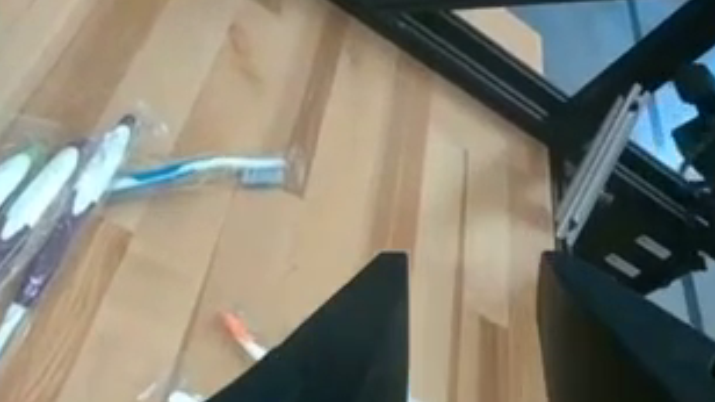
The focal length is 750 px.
| real distance the spot at pixel 421,45 to the spot at pixel 611,108 | 18.2 cm |
| real distance the spot at pixel 562,396 to the spot at pixel 66,289 | 31.9 cm |
| real distance the spot at pixel 699,305 to the spot at pixel 449,259 | 216.7 cm |
| the spot at pixel 77,214 z distance from camera | 37.4 cm |
| depth separation the spot at pixel 66,289 to the spot at pixel 611,108 | 29.4 cm |
